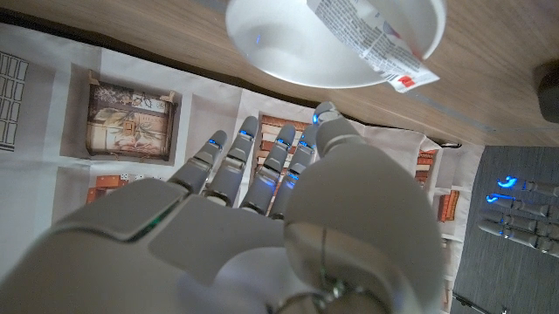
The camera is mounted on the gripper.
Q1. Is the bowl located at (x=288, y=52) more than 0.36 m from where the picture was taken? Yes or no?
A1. No.

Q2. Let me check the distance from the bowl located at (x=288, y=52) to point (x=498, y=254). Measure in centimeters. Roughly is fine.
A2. About 197 cm.

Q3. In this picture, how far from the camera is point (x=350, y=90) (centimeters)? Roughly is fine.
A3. About 37 cm.

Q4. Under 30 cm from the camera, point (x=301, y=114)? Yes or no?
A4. No.

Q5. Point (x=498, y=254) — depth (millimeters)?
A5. About 1296 mm.

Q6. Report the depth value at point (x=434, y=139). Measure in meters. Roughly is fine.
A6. About 0.66 m.

